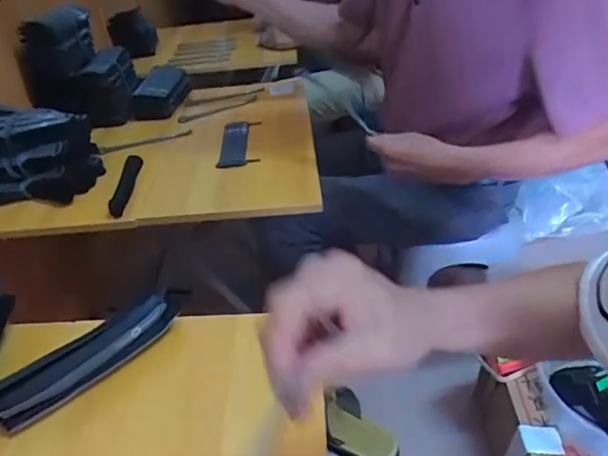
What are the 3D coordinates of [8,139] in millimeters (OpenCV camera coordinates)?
(-495, -148, 761)

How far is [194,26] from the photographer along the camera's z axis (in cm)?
171.1

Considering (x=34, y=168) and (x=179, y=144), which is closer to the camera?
(x=34, y=168)

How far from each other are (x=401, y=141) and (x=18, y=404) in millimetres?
586

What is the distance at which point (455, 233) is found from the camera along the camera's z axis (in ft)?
3.066

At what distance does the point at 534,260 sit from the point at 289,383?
1.355m

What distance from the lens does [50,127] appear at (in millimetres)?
751

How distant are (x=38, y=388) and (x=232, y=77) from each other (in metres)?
1.167

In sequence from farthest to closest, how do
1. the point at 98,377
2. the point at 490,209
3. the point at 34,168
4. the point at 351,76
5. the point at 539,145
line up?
the point at 351,76 → the point at 490,209 → the point at 34,168 → the point at 539,145 → the point at 98,377

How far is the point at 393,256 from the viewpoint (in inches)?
39.25

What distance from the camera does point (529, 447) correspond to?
30.18 inches

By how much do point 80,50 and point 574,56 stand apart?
35.02 inches

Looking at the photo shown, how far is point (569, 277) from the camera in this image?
370 mm

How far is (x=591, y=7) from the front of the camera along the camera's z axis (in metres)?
0.677

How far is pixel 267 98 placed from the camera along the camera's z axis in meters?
1.118

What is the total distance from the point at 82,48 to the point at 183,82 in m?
0.284

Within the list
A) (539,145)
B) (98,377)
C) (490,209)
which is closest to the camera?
(98,377)

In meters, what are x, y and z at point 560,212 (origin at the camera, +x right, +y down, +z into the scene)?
(0.693, -0.042, 1.353)

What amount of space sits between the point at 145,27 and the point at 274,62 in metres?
0.410

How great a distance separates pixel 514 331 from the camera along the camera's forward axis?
336 millimetres

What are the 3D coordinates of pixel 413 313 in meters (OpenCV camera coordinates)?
(0.059, 0.047, 0.266)

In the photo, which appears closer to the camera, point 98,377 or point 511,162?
point 98,377

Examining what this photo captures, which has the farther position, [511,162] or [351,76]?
[351,76]
